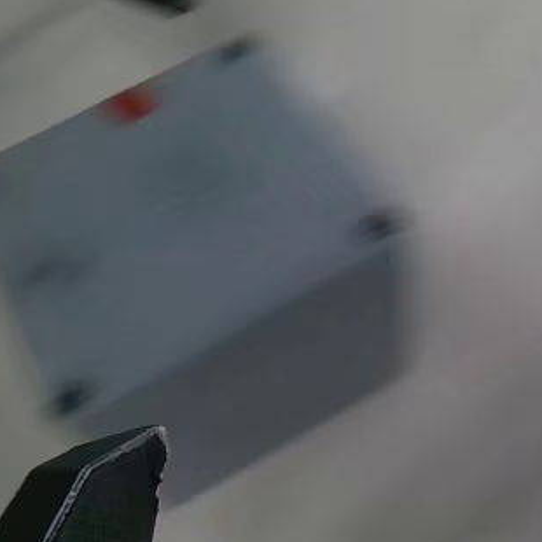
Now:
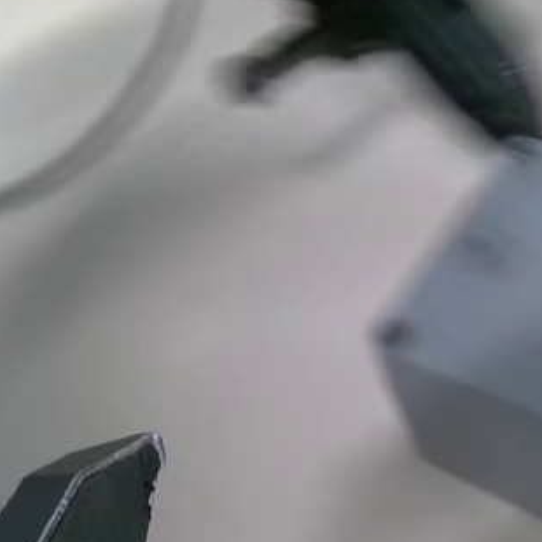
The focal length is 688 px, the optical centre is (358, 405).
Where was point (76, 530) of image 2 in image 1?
on the gripper
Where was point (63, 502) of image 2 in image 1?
on the gripper
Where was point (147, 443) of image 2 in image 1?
on the gripper
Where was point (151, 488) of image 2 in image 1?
on the gripper
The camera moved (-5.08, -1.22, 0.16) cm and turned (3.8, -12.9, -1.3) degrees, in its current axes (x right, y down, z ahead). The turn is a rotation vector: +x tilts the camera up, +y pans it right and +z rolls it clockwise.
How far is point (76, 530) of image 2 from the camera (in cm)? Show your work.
Match in image 1: it moves with the camera, so can't triangulate
Estimated depth ≈ 7.2 cm
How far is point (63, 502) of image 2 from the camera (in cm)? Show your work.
Match in image 1: it moves with the camera, so can't triangulate
Estimated depth ≈ 7.1 cm
